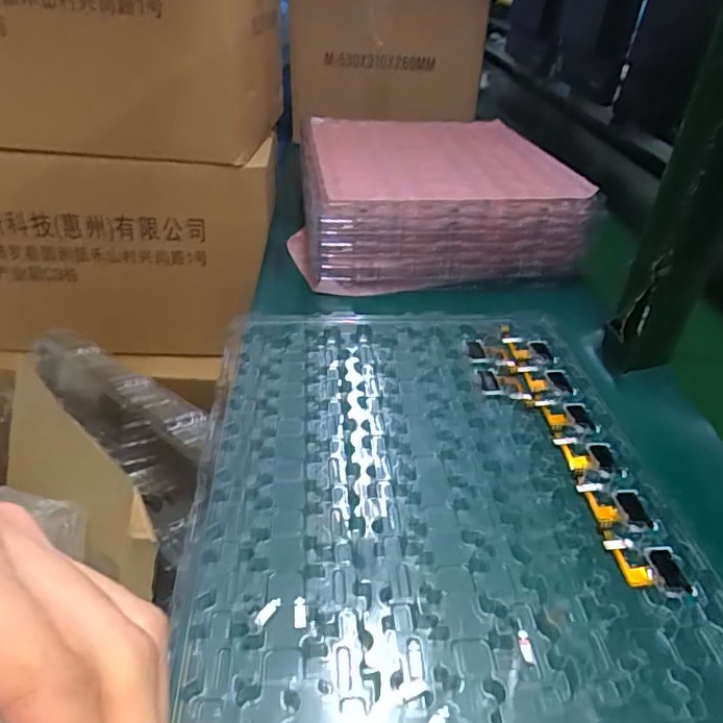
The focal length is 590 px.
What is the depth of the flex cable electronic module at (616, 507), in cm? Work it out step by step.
Edge pixels: (577, 485), (655, 526)
True size ≈ 5.7 cm
Size in the image = √((655 − 577)² + (526 − 485)²) = 88 px
Depth = focal length × true size ÷ size in the image = 590 × 5.7 ÷ 88 = 38.2 cm
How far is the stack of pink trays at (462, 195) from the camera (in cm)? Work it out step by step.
Edge pixels: (302, 205), (599, 213)
True size ≈ 37.6 cm
Size in the image = √((599 − 302)² + (213 − 205)²) = 297 px
Depth = focal length × true size ÷ size in the image = 590 × 37.6 ÷ 297 = 74.7 cm
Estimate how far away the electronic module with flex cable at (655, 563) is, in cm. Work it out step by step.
Edge pixels: (603, 539), (696, 594)
True size ≈ 6.3 cm
Size in the image = √((696 − 603)² + (594 − 539)²) = 108 px
Depth = focal length × true size ÷ size in the image = 590 × 6.3 ÷ 108 = 34.4 cm
